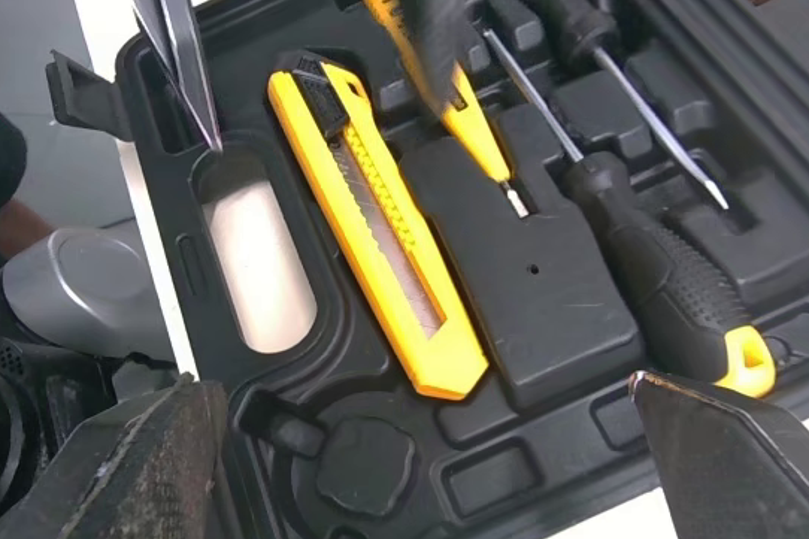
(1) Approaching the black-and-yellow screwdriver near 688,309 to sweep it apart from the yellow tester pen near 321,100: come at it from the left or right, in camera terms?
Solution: Left
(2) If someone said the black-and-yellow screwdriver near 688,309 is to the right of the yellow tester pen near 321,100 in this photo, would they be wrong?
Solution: No
